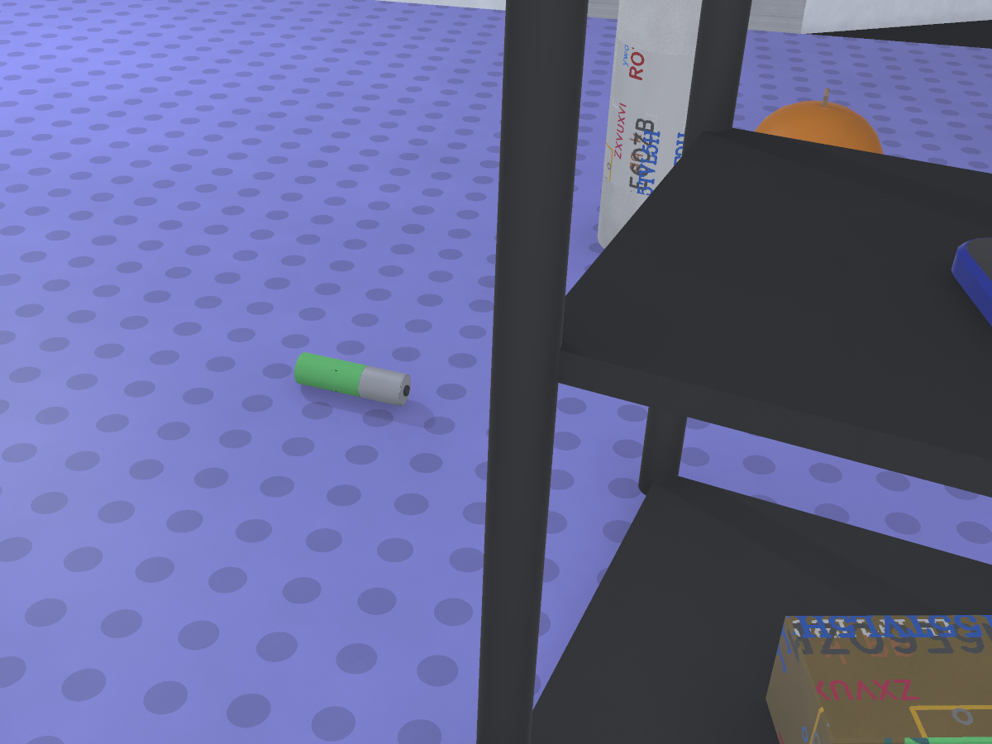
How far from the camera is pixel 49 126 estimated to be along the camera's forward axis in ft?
2.481

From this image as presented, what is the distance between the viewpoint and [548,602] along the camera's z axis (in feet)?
1.275

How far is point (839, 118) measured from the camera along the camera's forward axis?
61.4 cm

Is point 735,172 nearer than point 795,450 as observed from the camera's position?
Yes

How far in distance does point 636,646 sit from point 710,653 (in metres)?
0.024

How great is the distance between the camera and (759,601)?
0.381m

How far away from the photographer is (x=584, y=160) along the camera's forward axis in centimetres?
73.8

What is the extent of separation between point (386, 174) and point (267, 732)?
1.431ft

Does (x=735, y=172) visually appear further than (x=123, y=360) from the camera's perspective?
No

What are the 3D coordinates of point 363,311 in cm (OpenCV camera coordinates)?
(-6.6, -3.0, 55.7)

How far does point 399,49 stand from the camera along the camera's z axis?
3.066ft

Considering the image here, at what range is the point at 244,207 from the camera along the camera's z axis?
0.656 metres

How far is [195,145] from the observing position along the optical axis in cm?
73.7

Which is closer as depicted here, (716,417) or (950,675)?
(716,417)

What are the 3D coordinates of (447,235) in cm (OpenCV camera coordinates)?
(-2.7, -7.8, 63.5)

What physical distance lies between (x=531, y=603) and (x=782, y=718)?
10.1cm

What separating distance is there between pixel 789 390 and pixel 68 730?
0.787 ft
